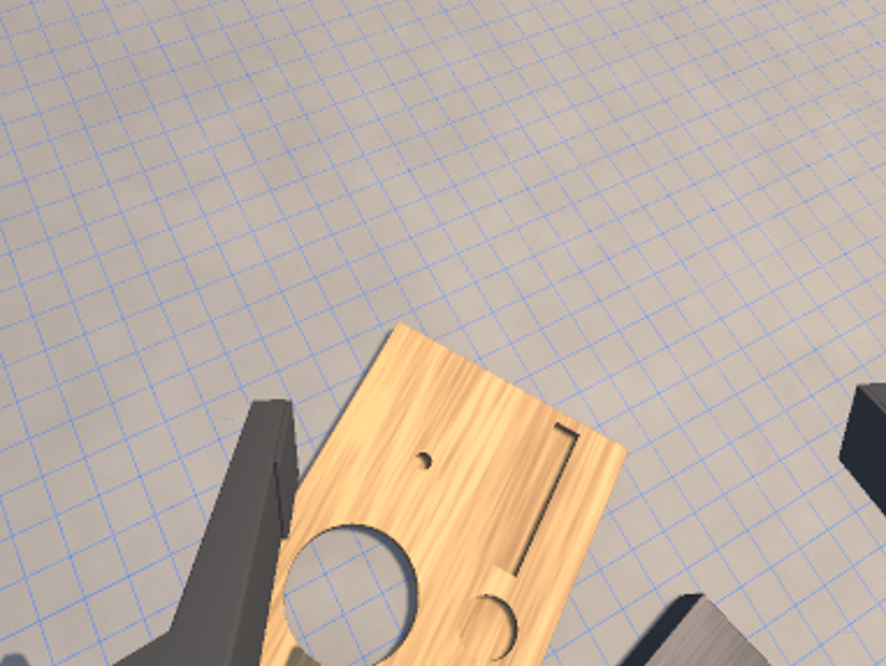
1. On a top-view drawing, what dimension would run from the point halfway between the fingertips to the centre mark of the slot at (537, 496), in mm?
63
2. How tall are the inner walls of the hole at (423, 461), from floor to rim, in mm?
7
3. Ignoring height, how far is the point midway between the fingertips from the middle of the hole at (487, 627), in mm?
43
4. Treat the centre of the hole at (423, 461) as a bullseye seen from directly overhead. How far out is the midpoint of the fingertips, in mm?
39
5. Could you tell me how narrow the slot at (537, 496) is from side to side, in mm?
12
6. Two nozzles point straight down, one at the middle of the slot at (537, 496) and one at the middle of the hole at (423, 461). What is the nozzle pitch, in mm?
51
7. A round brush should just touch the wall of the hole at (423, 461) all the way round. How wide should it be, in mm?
8
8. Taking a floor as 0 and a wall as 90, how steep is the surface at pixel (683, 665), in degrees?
0
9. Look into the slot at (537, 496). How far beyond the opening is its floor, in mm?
6
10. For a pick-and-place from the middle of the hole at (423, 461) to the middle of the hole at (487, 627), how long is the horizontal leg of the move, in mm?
70
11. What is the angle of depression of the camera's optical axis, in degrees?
68
